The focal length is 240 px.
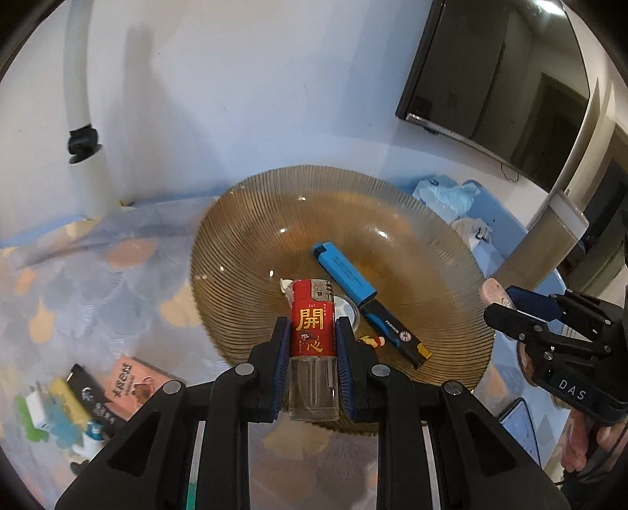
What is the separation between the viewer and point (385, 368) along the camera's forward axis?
78 millimetres

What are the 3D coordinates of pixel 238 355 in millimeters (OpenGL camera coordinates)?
(-43, -56, -131)

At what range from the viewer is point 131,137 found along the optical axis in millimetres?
208

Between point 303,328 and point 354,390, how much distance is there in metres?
0.049

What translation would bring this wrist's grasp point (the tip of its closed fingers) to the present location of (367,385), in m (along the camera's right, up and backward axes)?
(0.020, -0.008, 0.057)

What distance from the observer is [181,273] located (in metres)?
0.216

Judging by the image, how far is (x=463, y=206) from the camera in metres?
0.402

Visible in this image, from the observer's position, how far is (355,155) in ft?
1.212

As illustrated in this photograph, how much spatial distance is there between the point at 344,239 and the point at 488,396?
0.263m

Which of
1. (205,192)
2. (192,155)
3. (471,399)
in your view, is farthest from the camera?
(205,192)

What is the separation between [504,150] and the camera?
31.5 cm

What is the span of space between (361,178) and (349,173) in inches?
0.63

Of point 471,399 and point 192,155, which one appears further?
point 192,155

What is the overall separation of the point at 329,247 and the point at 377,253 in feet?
0.217

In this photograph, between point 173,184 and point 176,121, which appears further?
point 173,184

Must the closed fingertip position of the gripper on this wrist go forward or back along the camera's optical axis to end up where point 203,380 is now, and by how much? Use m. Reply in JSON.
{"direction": "forward", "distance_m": 0.030}

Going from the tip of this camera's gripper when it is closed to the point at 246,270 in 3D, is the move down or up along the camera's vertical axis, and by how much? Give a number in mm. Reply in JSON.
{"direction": "up", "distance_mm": 27}

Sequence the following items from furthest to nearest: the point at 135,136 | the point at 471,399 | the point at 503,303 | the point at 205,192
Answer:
1. the point at 205,192
2. the point at 135,136
3. the point at 503,303
4. the point at 471,399

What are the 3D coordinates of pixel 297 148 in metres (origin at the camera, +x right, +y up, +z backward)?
(-0.019, 0.166, -0.324)

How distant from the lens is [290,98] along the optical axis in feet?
0.858

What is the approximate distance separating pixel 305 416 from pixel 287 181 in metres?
0.218

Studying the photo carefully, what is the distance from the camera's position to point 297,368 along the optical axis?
0.347 feet

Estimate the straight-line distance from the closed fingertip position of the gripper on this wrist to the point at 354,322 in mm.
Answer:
97

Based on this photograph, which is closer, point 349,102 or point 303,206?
point 303,206

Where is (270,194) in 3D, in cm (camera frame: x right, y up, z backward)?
(-4.1, 6.8, -23.6)

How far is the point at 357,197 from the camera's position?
0.932 ft

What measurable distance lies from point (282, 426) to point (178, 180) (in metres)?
0.317
